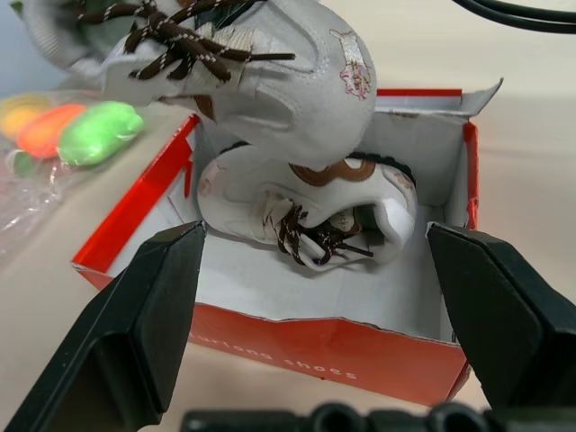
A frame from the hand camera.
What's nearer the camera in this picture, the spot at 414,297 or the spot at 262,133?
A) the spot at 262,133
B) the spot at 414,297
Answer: A
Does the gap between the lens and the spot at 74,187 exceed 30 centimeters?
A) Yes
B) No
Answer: A
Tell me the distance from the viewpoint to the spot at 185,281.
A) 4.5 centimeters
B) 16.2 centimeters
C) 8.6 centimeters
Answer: C
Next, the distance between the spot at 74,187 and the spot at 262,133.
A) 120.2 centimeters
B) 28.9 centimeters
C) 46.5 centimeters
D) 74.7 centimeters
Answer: B
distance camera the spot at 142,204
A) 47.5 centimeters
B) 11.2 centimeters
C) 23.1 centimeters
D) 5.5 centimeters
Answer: C
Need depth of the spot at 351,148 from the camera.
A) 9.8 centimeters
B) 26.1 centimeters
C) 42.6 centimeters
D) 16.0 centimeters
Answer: D
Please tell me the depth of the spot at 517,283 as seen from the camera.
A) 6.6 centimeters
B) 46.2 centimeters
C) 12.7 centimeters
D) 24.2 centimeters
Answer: A
